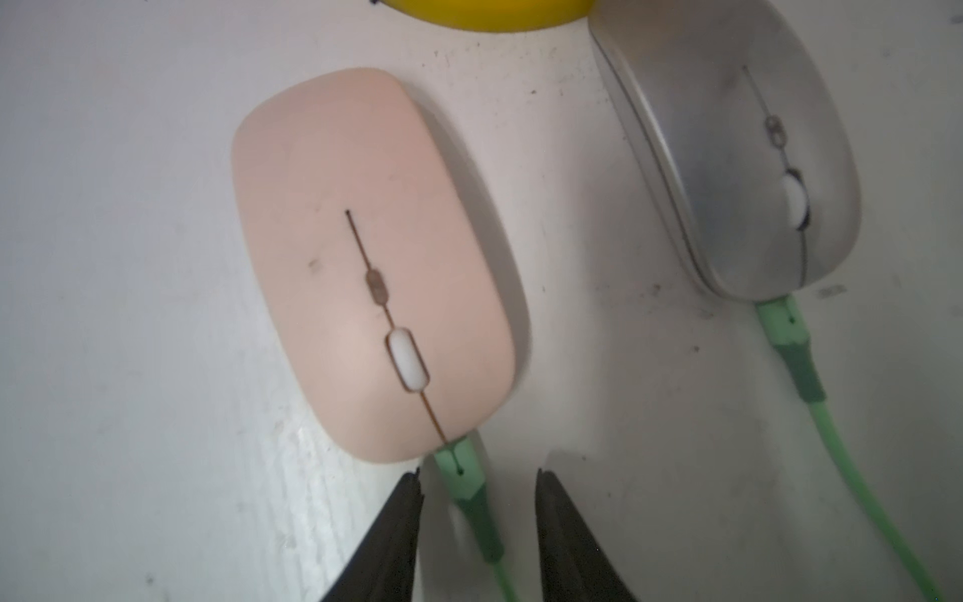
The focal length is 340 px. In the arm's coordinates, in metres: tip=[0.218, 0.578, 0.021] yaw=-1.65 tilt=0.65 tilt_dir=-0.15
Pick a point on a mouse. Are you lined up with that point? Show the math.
Mouse: pixel (372, 272)
Where the gripper would land if lowered straight down: (481, 490)
Offset right in the picture ≈ -0.028 m
Offset up in the picture ≈ 0.053 m
Picture right, in the arm's axes = (cos(yaw), sin(yaw)) = (cos(-1.65), sin(-1.65)) = (-0.079, -0.997)
Picture up, in the arm's axes = (-sin(yaw), cos(yaw)) = (0.997, -0.079)
Move = offset right × picture right + offset up × picture up = -0.028 × (-0.079, -0.997) + 0.053 × (0.997, -0.079) = (0.055, 0.024) m
Target = tip + move = (0.218, 0.578) + (0.055, 0.024) = (0.273, 0.602) m
Distance to move = √(0.055² + 0.024²) = 0.060 m
Lined up (within 0.02 m)? 0.060 ≥ 0.02, so no
